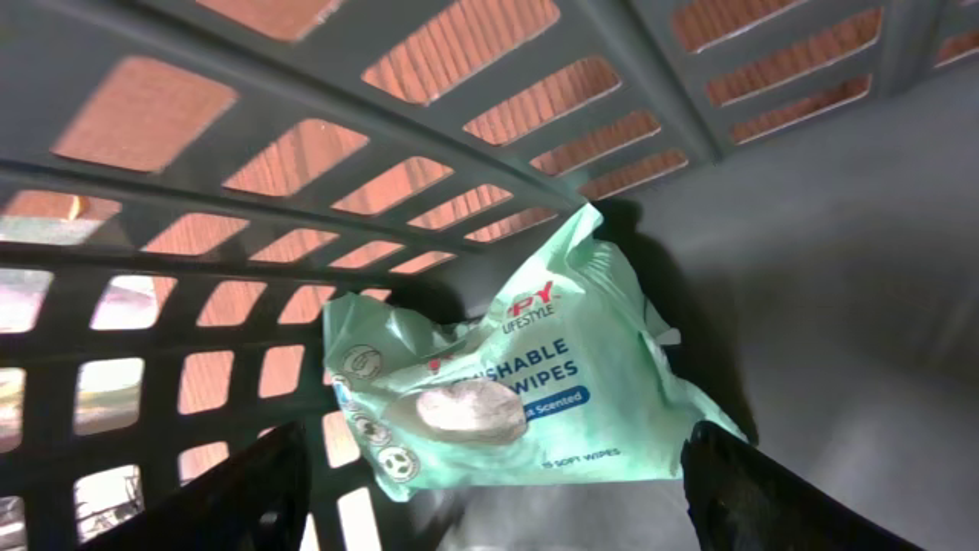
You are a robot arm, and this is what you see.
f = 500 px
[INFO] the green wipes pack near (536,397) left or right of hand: right
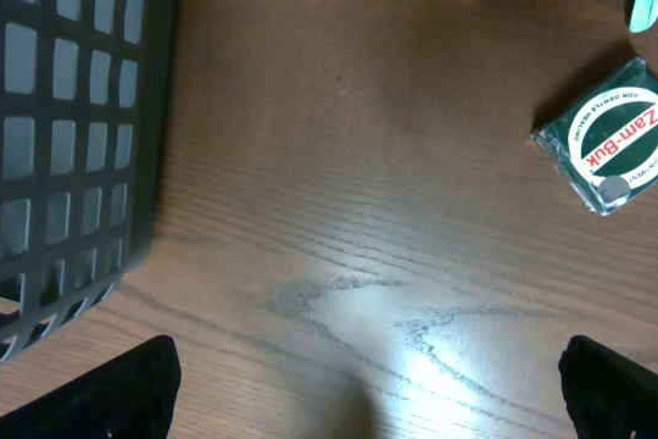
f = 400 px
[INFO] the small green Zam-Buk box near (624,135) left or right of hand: right
